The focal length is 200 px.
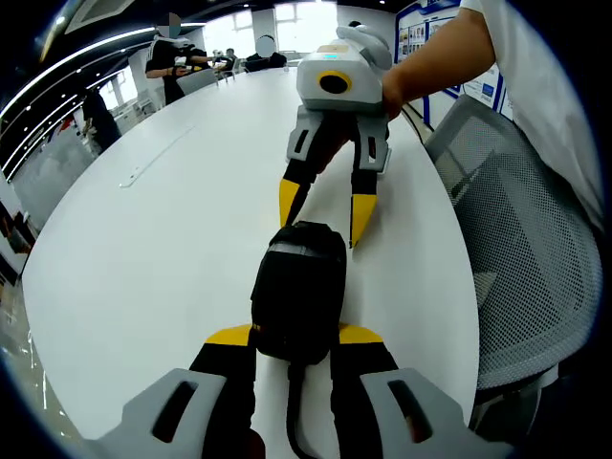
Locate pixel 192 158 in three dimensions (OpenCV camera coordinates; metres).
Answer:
(-0.213, -0.144, 0.333)

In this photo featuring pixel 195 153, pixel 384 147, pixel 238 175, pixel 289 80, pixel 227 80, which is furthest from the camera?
pixel 227 80

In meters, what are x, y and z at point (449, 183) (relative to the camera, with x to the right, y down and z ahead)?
(0.265, -0.089, 0.285)

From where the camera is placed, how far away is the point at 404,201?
9.39 inches

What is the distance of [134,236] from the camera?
0.216m

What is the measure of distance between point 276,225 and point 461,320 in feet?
0.725

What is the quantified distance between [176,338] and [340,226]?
202mm

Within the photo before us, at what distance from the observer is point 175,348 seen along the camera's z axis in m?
0.134

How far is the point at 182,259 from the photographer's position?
19.3 centimetres

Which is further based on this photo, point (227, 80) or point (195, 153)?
point (227, 80)

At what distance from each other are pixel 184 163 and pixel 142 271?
0.227 meters

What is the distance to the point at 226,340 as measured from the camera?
0.086 m

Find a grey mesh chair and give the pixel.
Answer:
(507, 240)

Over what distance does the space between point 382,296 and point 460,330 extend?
94 millimetres

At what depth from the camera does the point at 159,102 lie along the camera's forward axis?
2724 millimetres

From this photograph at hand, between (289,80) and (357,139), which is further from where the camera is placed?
(289,80)

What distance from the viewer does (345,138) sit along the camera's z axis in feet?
0.677

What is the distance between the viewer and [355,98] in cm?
13.5
